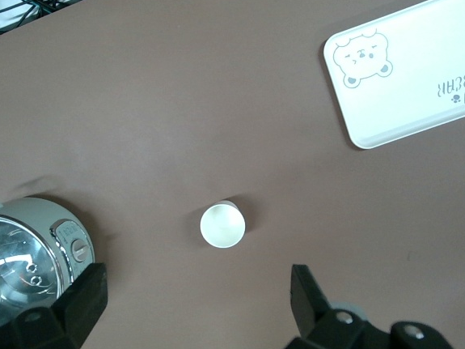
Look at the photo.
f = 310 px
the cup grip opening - 7.8 centimetres
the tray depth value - 57.7 centimetres
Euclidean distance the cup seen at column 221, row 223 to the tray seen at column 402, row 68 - 43.8 centimetres
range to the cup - 53.9 centimetres
